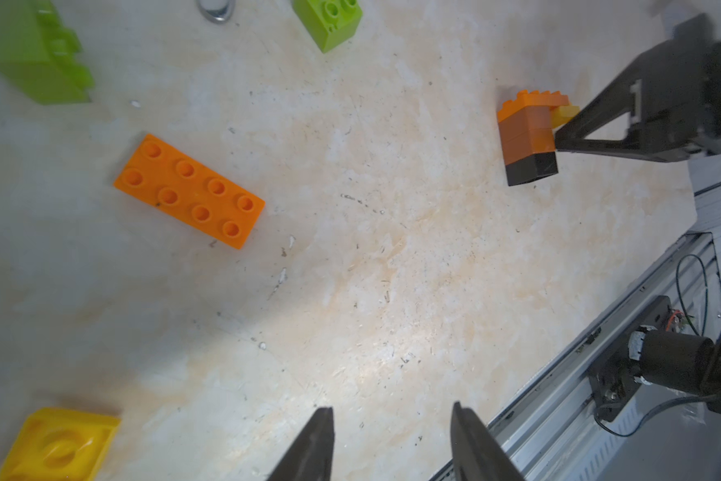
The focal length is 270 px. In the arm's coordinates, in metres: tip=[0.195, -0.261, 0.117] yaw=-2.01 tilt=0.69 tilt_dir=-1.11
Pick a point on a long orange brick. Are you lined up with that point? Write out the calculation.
Long orange brick: at (188, 191)
Where the gripper would land, going straight down: (317, 348)
Error right in the picture: about -0.073 m
Error up in the picture: about 0.088 m
Picture right, in the arm's axes = (cos(yaw), sin(yaw)) = (cos(-2.01), sin(-2.01)) = (-0.425, -0.905)
Picture up, in the arm's axes = (-sin(yaw), cos(yaw)) = (0.905, -0.425)
Move = error right * picture right + error up * picture up = -0.073 * (-0.425, -0.905) + 0.088 * (0.905, -0.425) = (0.111, 0.029) m
New position = tip + move = (0.195, -0.261) + (0.111, 0.029) = (0.306, -0.232) m
Length of the move = sqrt(0.111^2 + 0.029^2) = 0.115 m
Lined up (within 0.02 m)? 0.115 >= 0.02, so no
